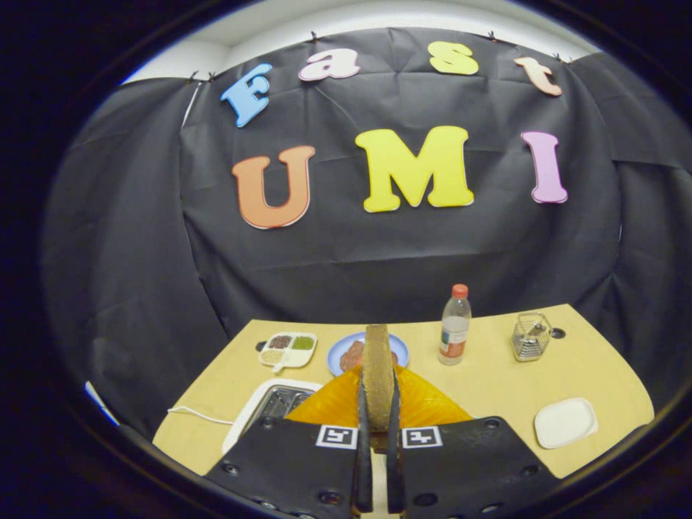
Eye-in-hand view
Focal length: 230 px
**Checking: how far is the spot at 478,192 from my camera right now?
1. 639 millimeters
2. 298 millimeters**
1.

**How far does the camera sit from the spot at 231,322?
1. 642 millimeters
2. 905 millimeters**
2.

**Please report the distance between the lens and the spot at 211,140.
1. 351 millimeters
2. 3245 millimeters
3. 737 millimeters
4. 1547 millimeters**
3.

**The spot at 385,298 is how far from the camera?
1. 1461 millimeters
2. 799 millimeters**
2.

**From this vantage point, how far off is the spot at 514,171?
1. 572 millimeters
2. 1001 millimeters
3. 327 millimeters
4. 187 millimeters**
1.

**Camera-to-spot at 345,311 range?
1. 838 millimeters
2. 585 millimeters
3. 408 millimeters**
1.

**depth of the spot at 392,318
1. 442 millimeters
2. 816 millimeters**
2.

